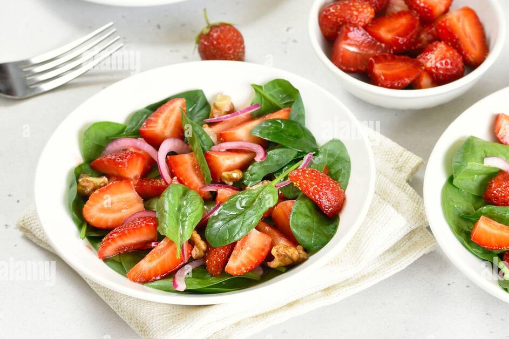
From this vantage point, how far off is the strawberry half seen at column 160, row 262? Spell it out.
Six hundred thirty-one millimetres
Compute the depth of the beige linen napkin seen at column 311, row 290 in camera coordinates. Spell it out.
Six hundred fifty-two millimetres
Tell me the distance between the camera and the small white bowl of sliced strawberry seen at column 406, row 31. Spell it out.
Seven hundred fifty-two millimetres
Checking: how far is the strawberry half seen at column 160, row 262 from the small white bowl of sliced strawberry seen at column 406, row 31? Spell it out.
Two hundred forty millimetres
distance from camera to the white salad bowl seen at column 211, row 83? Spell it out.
Seven hundred twenty millimetres
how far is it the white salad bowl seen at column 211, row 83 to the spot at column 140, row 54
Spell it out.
One hundred thirteen millimetres
